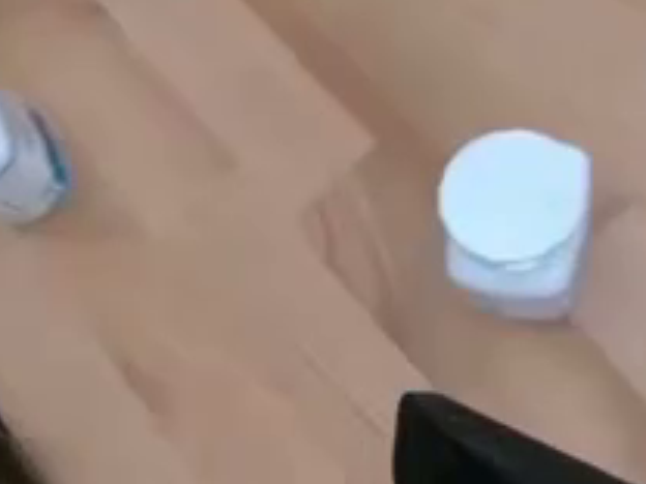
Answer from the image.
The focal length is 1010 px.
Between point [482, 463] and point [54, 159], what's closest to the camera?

Point [482, 463]

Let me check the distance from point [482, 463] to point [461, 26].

33.6 cm

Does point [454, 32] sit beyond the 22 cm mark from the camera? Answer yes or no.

Yes

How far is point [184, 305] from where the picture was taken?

41.2 cm

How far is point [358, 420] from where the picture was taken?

38.6 cm

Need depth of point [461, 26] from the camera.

41.0 cm

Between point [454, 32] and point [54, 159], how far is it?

17.0 cm

